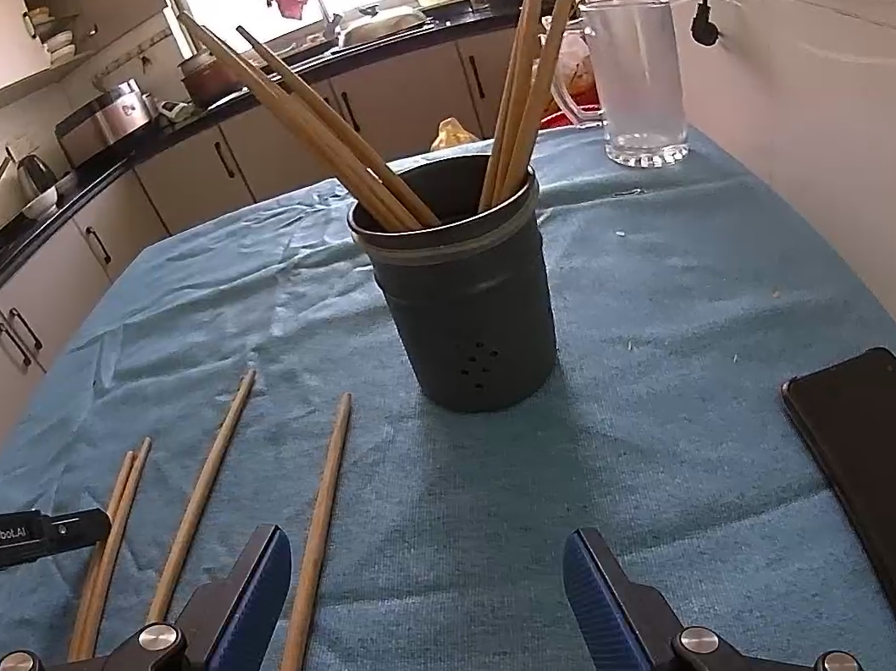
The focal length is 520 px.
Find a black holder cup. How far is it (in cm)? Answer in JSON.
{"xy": [465, 285], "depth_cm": 19.7}
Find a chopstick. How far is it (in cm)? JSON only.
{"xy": [305, 598], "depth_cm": 19.6}
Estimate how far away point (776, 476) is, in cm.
17.6
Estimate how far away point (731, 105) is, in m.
0.51
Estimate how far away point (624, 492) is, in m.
0.20
